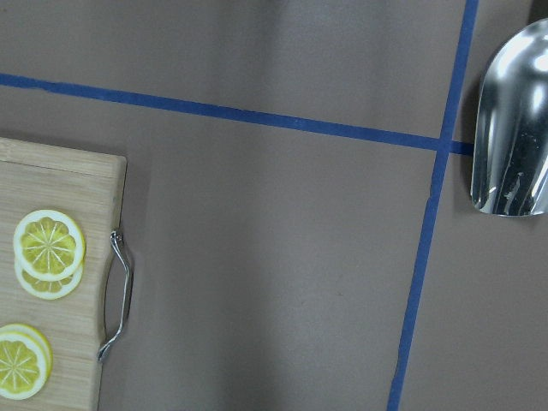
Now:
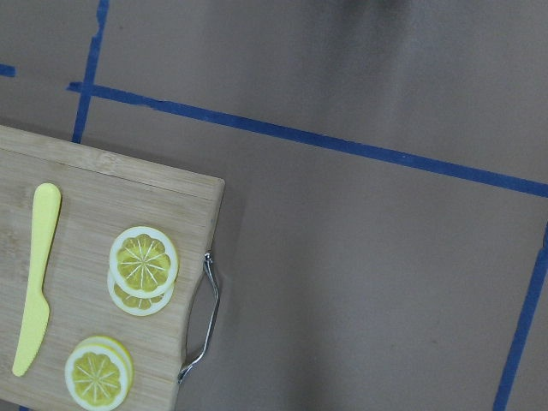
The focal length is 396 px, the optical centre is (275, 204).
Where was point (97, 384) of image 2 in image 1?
[15, 371]
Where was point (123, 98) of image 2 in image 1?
[15, 82]
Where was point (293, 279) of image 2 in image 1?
[203, 249]
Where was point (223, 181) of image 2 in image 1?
[123, 158]
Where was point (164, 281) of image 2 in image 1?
[71, 262]
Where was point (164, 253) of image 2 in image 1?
[68, 234]
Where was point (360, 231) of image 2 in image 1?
[262, 196]
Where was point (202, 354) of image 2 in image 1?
[120, 329]
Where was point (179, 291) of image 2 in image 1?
[89, 271]
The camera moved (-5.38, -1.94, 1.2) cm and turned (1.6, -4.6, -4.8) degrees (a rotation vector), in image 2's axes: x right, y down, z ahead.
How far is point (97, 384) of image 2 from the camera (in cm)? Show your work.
Match in image 1: (15, 371)
Lens distortion: small
With the camera's turn undone = (15, 371) rotated by (-1.6, 4.6, 4.8) degrees = (43, 355)
Disparity in x = 43 − 97 = -54 px
Pixels from centre = 43 − 275 = -232 px
Depth = (focal length × move right − pixels from centre × move ahead) / disparity = (396 × (-5.38) − (-232) × 1.2) / (-54) = (-2130.48 − (-278.4)) / (-54) = -1852.08 / (-54) = 34.3 cm
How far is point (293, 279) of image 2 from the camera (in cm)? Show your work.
Match in image 1: (203, 249)
Lens distortion: small
With the camera's turn undone = (203, 249) rotated by (-1.6, 4.6, 4.8) degrees = (231, 255)
Disparity in x = 231 − 293 = -62 px
Pixels from centre = 231 − 275 = -44 px
Depth = (focal length × move right − pixels from centre × move ahead) / disparity = (396 × (-5.38) − (-44) × 1.2) / (-62) = (-2130.48 − (-52.8)) / (-62) = -2077.68 / (-62) = 33.5 cm
